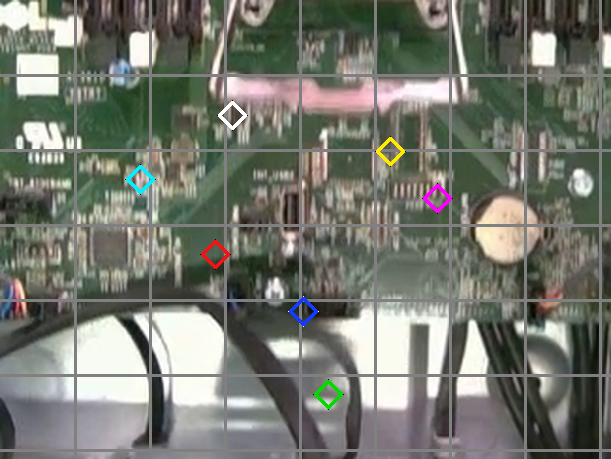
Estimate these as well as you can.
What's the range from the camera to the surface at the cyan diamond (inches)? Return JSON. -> {"estimate_in": 9.3}
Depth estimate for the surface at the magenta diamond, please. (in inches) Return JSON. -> {"estimate_in": 9.0}
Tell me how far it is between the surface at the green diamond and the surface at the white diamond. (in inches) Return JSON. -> {"estimate_in": 3.9}
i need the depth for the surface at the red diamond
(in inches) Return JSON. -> {"estimate_in": 9.4}
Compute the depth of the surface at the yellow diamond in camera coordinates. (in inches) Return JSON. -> {"estimate_in": 9.0}
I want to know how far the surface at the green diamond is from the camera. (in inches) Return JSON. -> {"estimate_in": 10.1}
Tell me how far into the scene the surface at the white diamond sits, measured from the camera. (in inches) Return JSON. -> {"estimate_in": 9.1}
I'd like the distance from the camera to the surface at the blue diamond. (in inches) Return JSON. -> {"estimate_in": 9.4}
